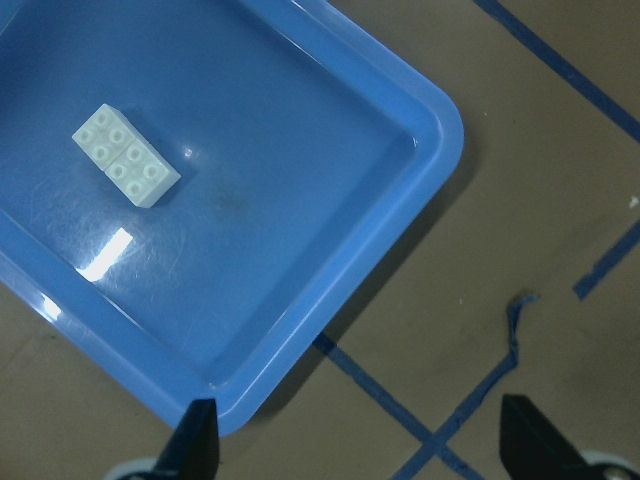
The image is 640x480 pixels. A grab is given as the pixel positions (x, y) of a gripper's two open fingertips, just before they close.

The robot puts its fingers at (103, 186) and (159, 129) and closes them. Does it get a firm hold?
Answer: Yes

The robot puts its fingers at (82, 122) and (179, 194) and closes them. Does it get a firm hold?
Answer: Yes

